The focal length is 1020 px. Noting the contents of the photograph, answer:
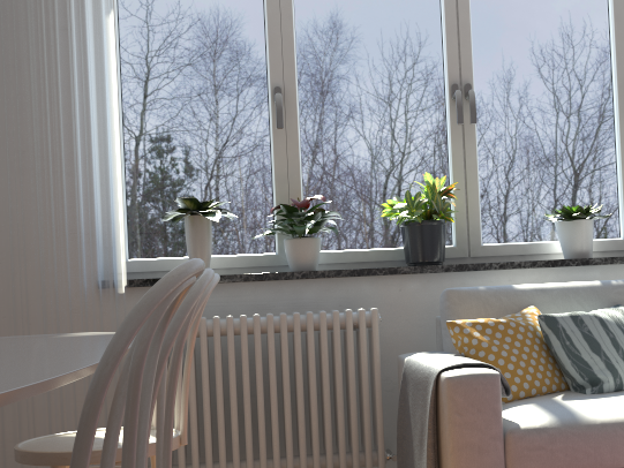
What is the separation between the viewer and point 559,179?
4.43m

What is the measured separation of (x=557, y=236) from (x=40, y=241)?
2139 millimetres

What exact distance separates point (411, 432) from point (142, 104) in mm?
1813

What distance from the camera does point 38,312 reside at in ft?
12.9

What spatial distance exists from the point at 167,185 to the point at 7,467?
49.9 inches

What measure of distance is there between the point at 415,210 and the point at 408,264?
0.76 feet

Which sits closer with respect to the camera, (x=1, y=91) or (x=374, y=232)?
(x=1, y=91)

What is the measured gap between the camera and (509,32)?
4445mm

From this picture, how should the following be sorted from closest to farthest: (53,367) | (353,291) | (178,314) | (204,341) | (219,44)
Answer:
(53,367)
(178,314)
(204,341)
(353,291)
(219,44)

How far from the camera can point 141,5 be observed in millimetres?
4336

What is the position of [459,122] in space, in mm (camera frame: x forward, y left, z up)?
(4285, -622, 469)

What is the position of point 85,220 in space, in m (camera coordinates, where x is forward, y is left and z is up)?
(3.93, 0.84, 0.05)

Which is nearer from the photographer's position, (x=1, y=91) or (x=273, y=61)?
(x=1, y=91)

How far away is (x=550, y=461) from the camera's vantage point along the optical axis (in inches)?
116

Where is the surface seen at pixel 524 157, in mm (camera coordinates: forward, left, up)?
(4418, -926, 336)

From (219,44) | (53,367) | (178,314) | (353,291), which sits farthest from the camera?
(219,44)

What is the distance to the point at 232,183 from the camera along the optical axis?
4323 mm

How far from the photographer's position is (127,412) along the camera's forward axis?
1.31 m

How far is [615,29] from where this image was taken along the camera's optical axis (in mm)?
4443

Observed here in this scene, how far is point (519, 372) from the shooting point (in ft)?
11.1

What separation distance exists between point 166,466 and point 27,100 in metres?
2.33

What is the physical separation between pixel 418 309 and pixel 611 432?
1.25 m

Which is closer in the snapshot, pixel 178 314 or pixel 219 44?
pixel 178 314
